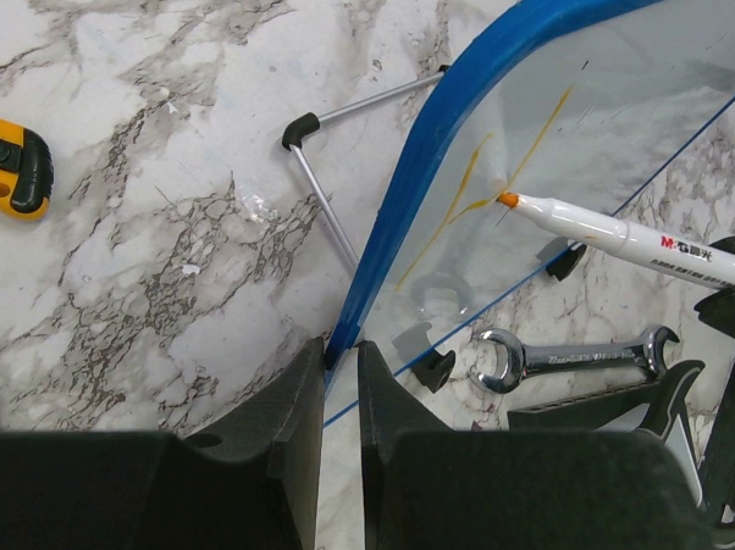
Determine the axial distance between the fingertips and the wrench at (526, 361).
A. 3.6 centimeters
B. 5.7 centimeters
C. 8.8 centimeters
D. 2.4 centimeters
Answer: C.
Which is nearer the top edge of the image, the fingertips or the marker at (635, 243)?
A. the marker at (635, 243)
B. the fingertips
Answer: A.
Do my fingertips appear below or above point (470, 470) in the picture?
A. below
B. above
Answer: B.
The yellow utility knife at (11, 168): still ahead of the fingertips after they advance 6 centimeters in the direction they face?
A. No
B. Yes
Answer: B.
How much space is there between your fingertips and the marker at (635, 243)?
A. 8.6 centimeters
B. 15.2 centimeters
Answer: A.
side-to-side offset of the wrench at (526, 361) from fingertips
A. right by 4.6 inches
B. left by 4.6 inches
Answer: A.
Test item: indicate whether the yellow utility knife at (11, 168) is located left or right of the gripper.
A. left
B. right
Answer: A.
